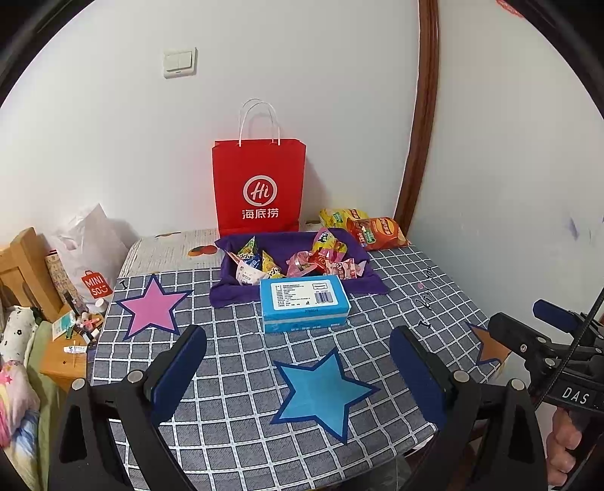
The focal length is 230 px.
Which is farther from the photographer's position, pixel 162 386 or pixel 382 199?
pixel 382 199

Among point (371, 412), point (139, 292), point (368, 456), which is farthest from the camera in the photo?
point (139, 292)

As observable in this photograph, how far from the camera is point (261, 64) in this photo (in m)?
0.45

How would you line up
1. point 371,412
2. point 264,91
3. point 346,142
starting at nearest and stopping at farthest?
1. point 371,412
2. point 264,91
3. point 346,142

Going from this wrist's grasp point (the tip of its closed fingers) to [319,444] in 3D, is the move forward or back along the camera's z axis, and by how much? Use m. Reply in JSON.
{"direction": "forward", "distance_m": 0.119}

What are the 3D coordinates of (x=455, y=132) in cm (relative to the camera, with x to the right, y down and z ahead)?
(52.6, -43.7, 55.1)

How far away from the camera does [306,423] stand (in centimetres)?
27.6

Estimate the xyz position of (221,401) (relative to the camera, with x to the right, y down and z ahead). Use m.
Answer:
(-0.114, 0.206, 0.289)

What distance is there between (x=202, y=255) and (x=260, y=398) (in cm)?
40.4

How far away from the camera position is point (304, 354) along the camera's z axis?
380 mm

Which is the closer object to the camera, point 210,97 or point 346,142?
point 210,97

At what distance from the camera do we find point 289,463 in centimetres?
22.3

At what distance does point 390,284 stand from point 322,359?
0.892 feet

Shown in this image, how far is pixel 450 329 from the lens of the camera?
1.389ft

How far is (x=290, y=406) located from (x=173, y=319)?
0.909ft

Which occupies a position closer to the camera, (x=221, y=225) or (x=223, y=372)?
(x=223, y=372)

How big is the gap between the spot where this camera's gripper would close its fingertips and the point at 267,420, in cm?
24.2

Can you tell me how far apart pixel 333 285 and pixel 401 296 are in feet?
0.63

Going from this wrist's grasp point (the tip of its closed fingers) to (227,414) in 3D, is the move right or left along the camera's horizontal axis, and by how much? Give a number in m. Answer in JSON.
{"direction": "left", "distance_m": 0.101}

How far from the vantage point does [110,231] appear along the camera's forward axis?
50.4 cm

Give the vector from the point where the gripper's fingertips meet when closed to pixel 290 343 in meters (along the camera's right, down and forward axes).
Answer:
(-0.013, 0.108, 0.265)

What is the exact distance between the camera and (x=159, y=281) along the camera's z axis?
0.47 m

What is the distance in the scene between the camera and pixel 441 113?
1.891ft

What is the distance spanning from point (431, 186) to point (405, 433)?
790mm

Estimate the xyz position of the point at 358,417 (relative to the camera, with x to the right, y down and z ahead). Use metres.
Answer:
(0.091, 0.233, 0.284)

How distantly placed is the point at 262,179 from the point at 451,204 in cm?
62.5

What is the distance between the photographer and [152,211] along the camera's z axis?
597 mm
